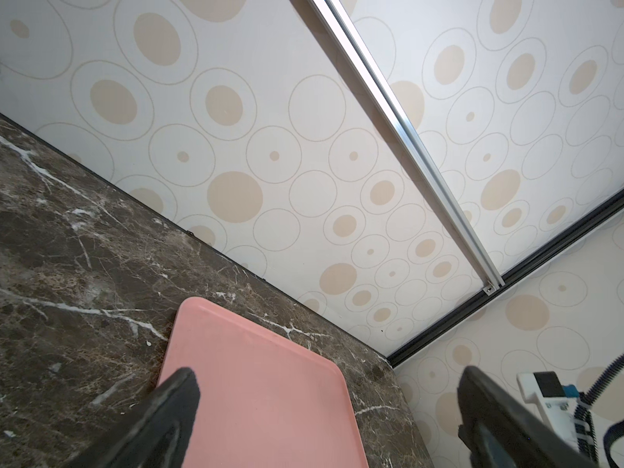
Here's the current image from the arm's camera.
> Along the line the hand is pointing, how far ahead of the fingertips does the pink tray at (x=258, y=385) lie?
19.5 centimeters.
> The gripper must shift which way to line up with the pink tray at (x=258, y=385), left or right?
Left.
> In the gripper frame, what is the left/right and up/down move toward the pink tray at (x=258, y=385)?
Left by 9.8 centimeters and down by 27.7 centimeters.
